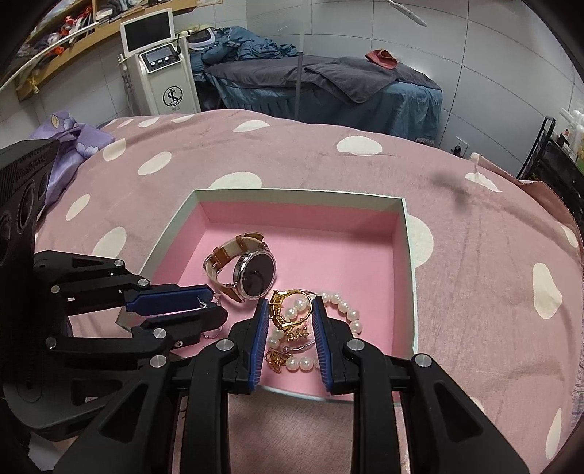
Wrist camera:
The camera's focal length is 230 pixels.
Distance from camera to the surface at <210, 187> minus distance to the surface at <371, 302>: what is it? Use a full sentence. Seen from the camera, the surface at <210, 187> lies further off than the surface at <371, 302> by about 4.3 inches.
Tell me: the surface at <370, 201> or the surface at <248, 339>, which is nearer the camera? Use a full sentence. Depth-wise, of the surface at <370, 201> and the surface at <248, 339>, the nearer is the surface at <248, 339>.
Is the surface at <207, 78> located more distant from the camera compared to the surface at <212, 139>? Yes.
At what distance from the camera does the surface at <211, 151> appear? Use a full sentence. The z-distance from the camera to the surface at <211, 151> is 12.9 inches.
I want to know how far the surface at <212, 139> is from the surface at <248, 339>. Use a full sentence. As the crow flies, the surface at <212, 139> to the surface at <248, 339> is 14.8 inches.
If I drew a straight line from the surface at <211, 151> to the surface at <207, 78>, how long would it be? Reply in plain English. Straight-line distance, the surface at <211, 151> to the surface at <207, 78>: 63.7 inches.
